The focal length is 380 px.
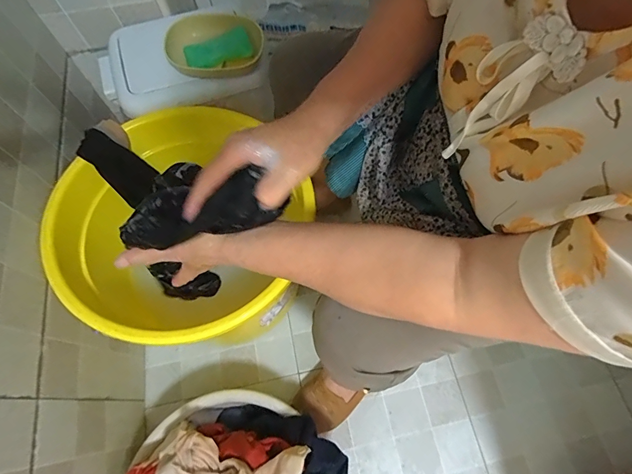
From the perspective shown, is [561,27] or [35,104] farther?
[35,104]

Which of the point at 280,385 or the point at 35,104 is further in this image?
the point at 280,385

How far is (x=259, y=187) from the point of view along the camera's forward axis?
311 mm

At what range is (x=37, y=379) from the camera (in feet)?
1.602

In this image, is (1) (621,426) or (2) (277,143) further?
(1) (621,426)

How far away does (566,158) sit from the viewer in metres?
0.227

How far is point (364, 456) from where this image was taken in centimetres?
68.6

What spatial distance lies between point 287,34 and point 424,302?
2.426 ft

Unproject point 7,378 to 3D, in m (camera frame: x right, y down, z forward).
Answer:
(-0.351, 0.162, 0.445)

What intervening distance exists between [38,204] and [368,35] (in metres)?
0.503

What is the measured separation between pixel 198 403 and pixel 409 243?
50.1 cm

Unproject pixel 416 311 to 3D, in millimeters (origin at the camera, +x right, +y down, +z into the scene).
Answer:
(79, 58, 289)

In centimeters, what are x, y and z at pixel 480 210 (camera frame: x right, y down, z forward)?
(13.6, -2.2, 30.5)

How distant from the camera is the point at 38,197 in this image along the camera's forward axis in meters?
0.553

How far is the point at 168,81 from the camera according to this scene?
2.020ft

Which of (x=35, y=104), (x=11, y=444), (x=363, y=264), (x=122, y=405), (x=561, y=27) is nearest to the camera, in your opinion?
(x=561, y=27)

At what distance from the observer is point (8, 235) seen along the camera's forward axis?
49.0 cm

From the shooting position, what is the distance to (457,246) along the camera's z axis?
29.5 centimetres

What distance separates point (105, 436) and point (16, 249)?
316 mm

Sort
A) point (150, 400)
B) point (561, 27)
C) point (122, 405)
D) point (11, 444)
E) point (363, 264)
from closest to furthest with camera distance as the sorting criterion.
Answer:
point (561, 27) < point (363, 264) < point (11, 444) < point (122, 405) < point (150, 400)

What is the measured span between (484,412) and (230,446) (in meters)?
0.470

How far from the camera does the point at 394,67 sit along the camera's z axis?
0.357 metres

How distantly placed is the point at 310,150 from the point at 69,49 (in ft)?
2.164
